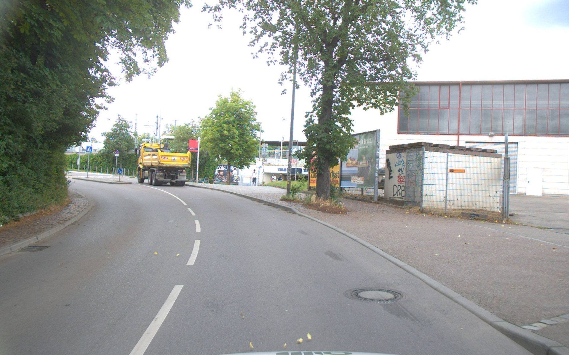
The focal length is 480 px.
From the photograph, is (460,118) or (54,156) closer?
(54,156)

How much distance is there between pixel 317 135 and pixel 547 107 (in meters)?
26.4

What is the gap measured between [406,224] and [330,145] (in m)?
5.59

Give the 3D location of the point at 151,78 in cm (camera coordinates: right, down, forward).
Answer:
(-661, -442, 2300)

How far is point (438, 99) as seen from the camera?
4055 cm

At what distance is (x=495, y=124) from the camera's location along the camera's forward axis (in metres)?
39.2

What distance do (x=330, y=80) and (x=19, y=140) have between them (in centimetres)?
1143

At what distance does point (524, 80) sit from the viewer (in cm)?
3822

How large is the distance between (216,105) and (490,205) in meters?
39.7

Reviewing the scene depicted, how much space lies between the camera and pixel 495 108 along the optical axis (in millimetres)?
39190

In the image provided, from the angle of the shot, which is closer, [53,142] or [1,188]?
[1,188]

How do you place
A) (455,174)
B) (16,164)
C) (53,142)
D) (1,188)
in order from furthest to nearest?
(455,174) → (53,142) → (16,164) → (1,188)

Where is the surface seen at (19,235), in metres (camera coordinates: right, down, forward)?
(-6.20, 1.33, 10.98)

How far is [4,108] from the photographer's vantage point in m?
12.0

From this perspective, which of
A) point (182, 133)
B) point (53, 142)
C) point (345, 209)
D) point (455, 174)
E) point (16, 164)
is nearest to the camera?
point (16, 164)

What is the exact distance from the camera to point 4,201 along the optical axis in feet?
41.6

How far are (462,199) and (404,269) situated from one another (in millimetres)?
14330

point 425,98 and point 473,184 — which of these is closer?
point 473,184

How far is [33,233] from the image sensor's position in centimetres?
1142

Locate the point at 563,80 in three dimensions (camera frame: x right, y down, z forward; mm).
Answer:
(21465, -7052, 37430)

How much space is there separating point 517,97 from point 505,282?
119 ft

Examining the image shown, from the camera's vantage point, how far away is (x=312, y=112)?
20.4m

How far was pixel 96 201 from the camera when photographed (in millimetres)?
23534
